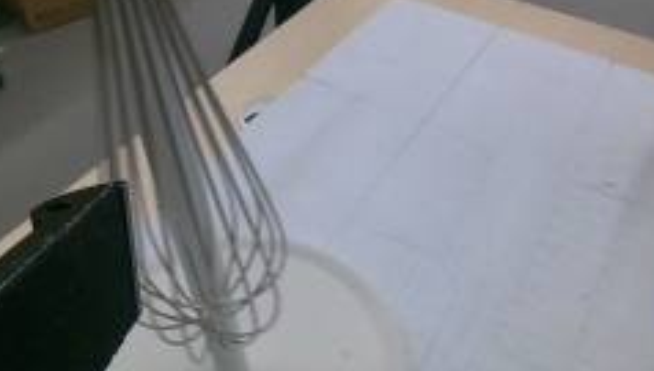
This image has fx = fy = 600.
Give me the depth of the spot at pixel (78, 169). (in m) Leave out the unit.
1.397
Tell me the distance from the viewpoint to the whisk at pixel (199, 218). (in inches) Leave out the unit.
10.2
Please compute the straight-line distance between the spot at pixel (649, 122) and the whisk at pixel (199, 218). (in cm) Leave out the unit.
46.5
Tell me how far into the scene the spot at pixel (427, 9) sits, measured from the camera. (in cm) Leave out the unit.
68.4
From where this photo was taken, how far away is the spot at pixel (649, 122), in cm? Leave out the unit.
54.7
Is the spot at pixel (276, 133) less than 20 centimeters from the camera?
no
